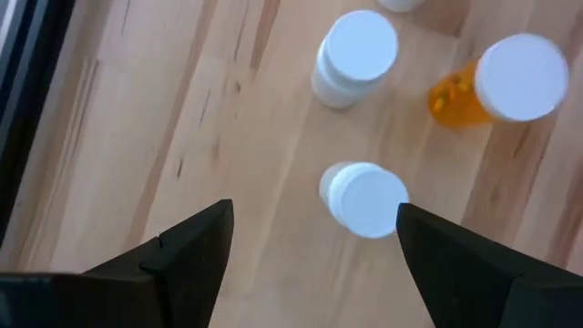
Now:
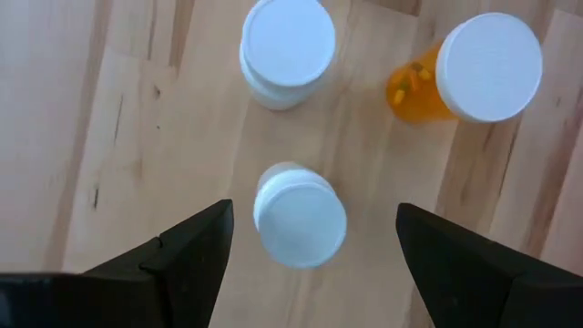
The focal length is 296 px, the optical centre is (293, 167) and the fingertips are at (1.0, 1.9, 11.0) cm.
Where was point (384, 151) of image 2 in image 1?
[423, 152]
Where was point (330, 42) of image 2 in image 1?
[391, 49]
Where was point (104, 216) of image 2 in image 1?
[184, 186]
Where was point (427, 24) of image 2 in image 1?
[467, 44]
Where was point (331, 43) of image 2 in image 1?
[392, 50]
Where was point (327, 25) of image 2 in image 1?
[390, 36]
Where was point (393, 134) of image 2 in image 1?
[431, 137]
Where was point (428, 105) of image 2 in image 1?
[464, 112]
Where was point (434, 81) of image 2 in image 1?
[473, 88]
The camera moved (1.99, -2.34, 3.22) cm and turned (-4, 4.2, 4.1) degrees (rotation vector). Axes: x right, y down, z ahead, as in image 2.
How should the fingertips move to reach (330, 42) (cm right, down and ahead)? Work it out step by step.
In image 1: (391, 49)
Lens distortion: small
With the camera's turn undone = (391, 49) rotated by (4, -4.2, -4.1) degrees = (361, 21)
Disparity in x = 361 - 330 = 31 px
Pixels from centre = 361 - 293 = 68 px
Depth = (focal length * move right - pixels from centre * move ahead) / disparity = (296 * 1.99 - 68 * 3.22) / 31 = (589.04 - 218.96) / 31 = 370.08 / 31 = 11.9 cm
Right of the camera = (x - centre x) * depth / focal length = (330 - 293) * 11.9 / 296 = 1.5 cm
Down from the camera = (y - centre y) * depth / focal length = (42 - 167) * 11.9 / 296 = -5.0 cm
Offset = (right, down, depth) - fingertips = (1.5, -5.0, 11.9) - (1.0, 1.9, 11.0) = (0.5, -6.9, 0.9) cm
Is that point where the fingertips would close? no
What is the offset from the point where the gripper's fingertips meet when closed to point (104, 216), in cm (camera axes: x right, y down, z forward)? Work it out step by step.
In image 1: (184, 186)
Lens distortion: small
With the camera's turn undone = (184, 186) rotated by (4, -4.2, -4.1) degrees = (160, 174)
Disparity in x = 160 - 104 = 56 px
Pixels from centre = 160 - 293 = -133 px
Depth = (focal length * move right - pixels from centre * move ahead) / disparity = (296 * 1.99 - (-133) * 3.22) / 56 = (589.04 - (-428.26)) / 56 = 1017.3 / 56 = 18.2 cm
Right of the camera: about -11.8 cm
Down from the camera: about 3.1 cm
Offset = (right, down, depth) - fingertips = (-11.8, 3.1, 18.2) - (1.0, 1.9, 11.0) = (-12.8, 1.2, 7.2) cm
Is that point where the fingertips would close? no
